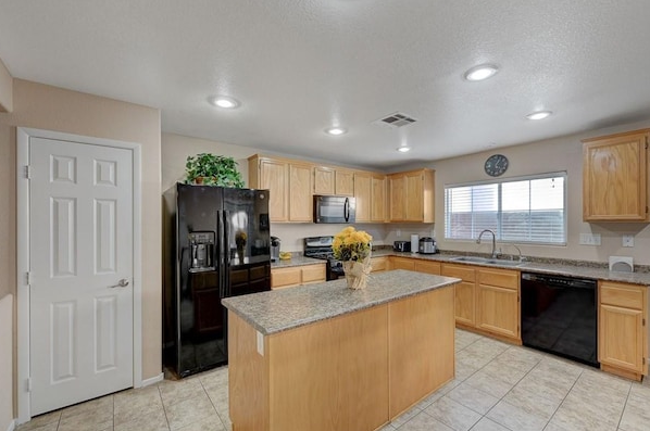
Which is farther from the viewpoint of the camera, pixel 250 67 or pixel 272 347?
pixel 250 67

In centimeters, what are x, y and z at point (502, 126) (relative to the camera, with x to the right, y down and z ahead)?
(189, -95, 313)

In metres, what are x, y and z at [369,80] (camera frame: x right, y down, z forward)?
(0.32, -0.98, 2.13)

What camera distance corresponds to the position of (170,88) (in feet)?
7.36

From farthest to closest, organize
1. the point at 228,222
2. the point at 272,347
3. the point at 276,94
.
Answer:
the point at 228,222, the point at 276,94, the point at 272,347

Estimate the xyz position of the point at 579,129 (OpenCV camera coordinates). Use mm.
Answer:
(2818, -947, 3255)

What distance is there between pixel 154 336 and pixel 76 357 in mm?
538

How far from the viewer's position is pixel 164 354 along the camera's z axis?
122 inches

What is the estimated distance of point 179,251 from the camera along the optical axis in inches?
105

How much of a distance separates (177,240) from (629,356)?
4218 mm

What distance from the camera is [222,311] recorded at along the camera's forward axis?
2.85 meters

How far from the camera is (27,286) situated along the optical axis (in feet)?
6.82

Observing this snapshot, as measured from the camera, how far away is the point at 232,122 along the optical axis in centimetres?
300

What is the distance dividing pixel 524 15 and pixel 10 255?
349cm

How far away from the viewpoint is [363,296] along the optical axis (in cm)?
194

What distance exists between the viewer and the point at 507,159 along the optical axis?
402cm

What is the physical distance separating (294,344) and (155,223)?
6.04ft

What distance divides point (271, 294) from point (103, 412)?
1610 millimetres

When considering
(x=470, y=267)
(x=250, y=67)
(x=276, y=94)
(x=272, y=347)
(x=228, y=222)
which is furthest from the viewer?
(x=470, y=267)

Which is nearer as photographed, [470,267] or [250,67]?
[250,67]

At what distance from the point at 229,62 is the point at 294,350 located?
70.9 inches

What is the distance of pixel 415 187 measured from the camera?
4.81m

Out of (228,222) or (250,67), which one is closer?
(250,67)
